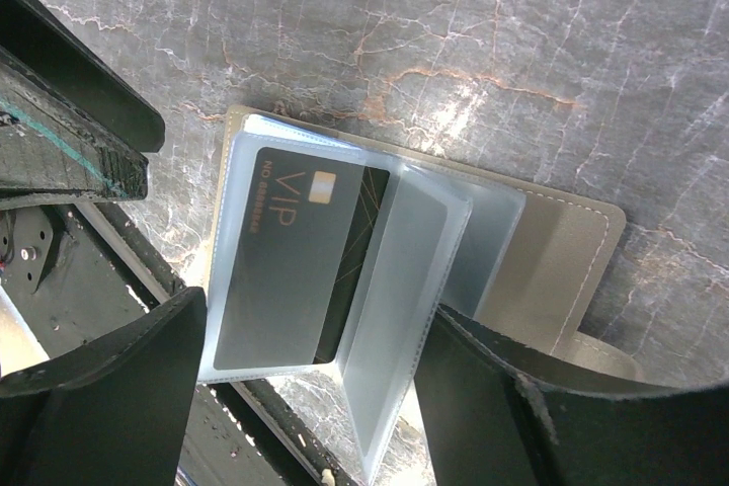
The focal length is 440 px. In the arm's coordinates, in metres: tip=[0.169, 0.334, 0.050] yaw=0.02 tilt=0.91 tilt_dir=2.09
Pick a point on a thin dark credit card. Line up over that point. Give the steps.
Thin dark credit card: at (302, 242)
Going straight down, the gripper lands at: (315, 290)
Error right in the image ≈ -0.001 m
Error up in the image ≈ 0.018 m
Image right, in the arm's axes = (cos(yaw), sin(yaw)) = (cos(0.02), sin(0.02)) = (1.000, 0.020)
Image up, in the arm's axes = (-sin(yaw), cos(yaw)) = (-0.020, 1.000)
Move = error right × image right + error up × image up = -0.001 × (1.000, 0.020) + 0.018 × (-0.020, 1.000) = (-0.001, 0.018) m
New position = tip + move = (0.169, 0.334) + (-0.001, 0.018) = (0.168, 0.352) m
Distance to move = √((-0.001)² + 0.018²) = 0.018 m
Already lined up (within 0.02 m)? 0.018 < 0.02, so yes
